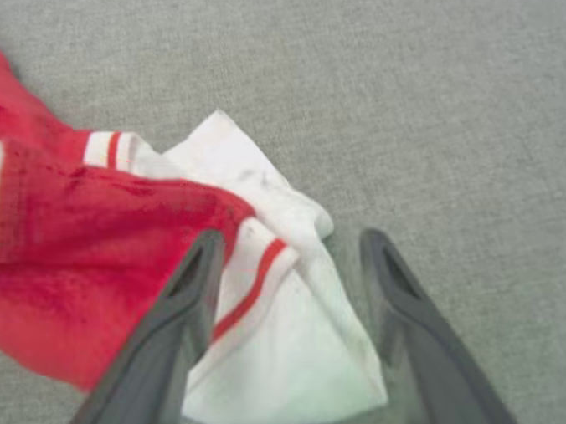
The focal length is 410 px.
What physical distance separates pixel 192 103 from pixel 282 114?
3.8 centimetres

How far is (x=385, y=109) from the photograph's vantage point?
0.164 metres

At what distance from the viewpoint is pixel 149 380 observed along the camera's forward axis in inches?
2.69

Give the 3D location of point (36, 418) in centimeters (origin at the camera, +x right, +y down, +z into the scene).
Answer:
(-7.7, 6.4, 12.4)

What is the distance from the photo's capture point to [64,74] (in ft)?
0.583

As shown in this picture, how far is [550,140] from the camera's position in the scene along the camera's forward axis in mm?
156

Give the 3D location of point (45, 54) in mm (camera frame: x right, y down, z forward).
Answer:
(-108, -72, 184)

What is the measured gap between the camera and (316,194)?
149 mm

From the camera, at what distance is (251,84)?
0.171 metres

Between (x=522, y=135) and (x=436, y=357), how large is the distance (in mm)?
121

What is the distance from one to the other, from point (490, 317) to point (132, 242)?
11.6 centimetres

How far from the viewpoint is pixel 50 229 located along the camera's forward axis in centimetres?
11.6

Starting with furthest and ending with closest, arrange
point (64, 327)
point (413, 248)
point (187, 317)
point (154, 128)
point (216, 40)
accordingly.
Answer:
point (216, 40)
point (154, 128)
point (413, 248)
point (64, 327)
point (187, 317)

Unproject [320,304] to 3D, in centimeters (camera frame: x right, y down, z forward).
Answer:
(1.1, 2.7, 11.8)

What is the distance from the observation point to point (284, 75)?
17.3cm

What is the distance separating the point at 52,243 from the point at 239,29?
0.124 m

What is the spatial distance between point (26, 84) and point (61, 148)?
0.063 meters

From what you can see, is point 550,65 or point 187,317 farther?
point 550,65

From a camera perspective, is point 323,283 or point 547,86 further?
point 547,86

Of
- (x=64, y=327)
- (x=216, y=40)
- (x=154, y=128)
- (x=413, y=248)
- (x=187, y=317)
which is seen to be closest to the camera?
(x=187, y=317)

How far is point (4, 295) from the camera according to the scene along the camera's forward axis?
0.121 m

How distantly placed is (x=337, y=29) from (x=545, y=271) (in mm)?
130

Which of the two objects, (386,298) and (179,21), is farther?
(179,21)
